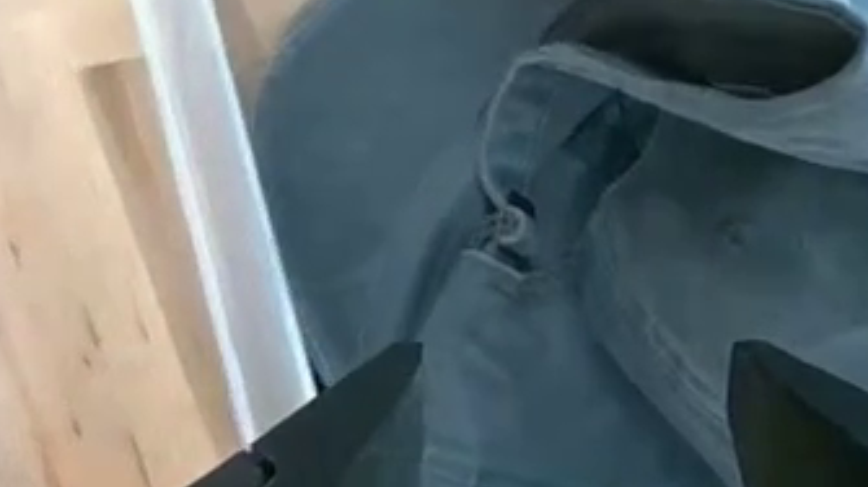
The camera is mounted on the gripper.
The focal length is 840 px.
distance, fingertips to the grey hat at pixel (708, 229): 3.8 inches.
